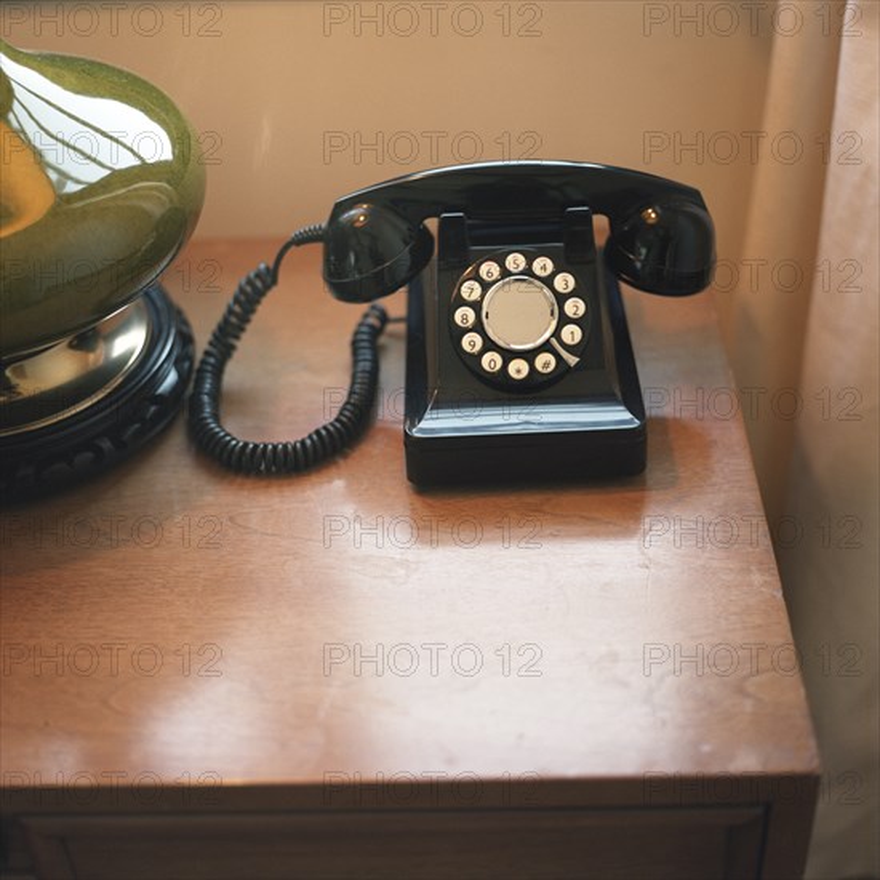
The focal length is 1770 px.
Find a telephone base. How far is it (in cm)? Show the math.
Position in the image: (517, 420)
Opposite edges: (405, 416), (642, 413)
Size in the image = √((642 - 405)² + (416 - 413)²) = 237 px
Physical size ≈ 13.1 cm
Distance from the camera = focal length · physical size / size in the image = 1770 · 13.1 / 237 = 97.8 cm
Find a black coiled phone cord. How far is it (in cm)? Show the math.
Position in the image: (224, 351)
Opposite edges: (250, 472), (320, 226)
Size in the image = √((320 - 250)² + (472 - 226)²) = 256 px
Physical size ≈ 15.0 cm
Distance from the camera = focal length · physical size / size in the image = 1770 · 15.0 / 256 = 103.7 cm
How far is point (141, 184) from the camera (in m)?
0.92
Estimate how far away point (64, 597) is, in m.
0.95
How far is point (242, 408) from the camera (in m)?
1.06
